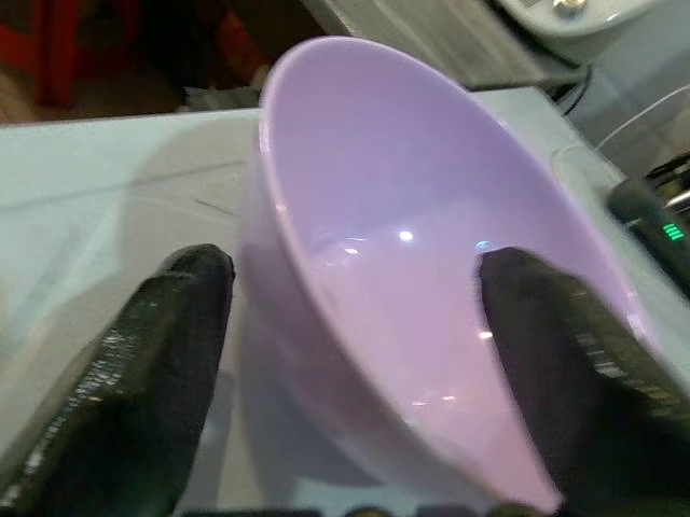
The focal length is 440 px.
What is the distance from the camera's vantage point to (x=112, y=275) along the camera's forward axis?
0.117m

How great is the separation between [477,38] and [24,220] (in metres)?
0.441

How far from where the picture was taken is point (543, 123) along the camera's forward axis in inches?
16.62

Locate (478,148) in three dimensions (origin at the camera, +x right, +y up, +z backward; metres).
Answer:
(0.054, 0.041, -0.173)

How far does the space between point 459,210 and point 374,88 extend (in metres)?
0.067

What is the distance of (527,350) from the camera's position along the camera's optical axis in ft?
0.257

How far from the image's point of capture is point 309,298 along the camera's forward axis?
2.84 inches

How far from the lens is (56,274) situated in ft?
0.360

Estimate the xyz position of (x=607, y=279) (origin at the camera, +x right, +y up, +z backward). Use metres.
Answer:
(0.104, -0.011, -0.170)

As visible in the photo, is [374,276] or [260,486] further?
[374,276]

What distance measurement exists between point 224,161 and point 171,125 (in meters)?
0.022

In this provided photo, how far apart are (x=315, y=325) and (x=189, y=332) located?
0.068ft

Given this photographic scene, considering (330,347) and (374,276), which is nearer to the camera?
(330,347)

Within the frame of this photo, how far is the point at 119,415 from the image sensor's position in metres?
0.057

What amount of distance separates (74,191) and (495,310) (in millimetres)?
118

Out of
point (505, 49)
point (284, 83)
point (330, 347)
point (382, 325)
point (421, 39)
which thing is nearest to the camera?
point (330, 347)

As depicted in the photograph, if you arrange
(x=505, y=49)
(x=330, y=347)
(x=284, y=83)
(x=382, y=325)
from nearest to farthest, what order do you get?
1. (x=330, y=347)
2. (x=284, y=83)
3. (x=382, y=325)
4. (x=505, y=49)

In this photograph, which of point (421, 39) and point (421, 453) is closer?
point (421, 453)

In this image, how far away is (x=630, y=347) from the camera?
6.4cm

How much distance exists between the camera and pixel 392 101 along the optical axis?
151mm

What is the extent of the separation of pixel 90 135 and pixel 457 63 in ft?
1.024

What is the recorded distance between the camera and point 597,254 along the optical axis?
0.174 meters

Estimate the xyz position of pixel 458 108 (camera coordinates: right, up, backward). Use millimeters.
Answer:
(43, 53, -163)
